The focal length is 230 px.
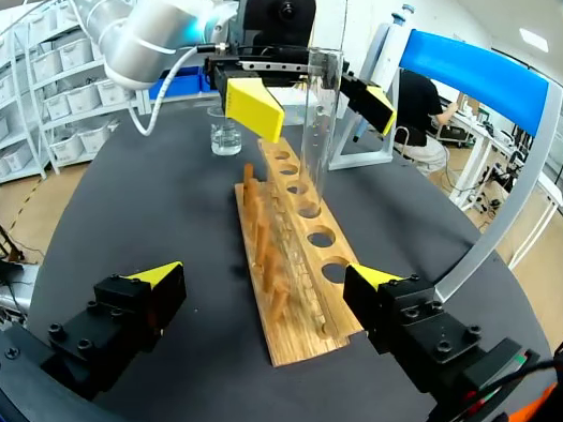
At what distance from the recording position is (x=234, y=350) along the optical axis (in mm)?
170

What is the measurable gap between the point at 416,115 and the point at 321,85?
59.27 inches

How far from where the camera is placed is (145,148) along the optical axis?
40.7 cm

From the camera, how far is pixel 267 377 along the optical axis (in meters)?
0.154

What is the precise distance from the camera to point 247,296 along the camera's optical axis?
0.212m

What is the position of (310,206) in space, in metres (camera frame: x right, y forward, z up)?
(0.023, 0.180, 0.004)

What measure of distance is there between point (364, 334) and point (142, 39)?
1.303 ft

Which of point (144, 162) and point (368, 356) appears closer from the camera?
point (368, 356)

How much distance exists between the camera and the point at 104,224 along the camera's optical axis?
0.815ft

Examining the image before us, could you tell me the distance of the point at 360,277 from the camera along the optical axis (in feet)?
0.319

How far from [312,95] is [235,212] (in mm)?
206

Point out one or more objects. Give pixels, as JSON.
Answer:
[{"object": "beaker", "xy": [224, 136]}]

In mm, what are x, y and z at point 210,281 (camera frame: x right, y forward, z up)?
(-72, 219, -74)

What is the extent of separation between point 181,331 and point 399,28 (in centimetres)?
42.9

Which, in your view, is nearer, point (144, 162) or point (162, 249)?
point (162, 249)

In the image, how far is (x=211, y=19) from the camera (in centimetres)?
19.6

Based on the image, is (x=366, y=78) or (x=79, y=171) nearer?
(x=366, y=78)

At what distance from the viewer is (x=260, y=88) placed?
0.109 meters
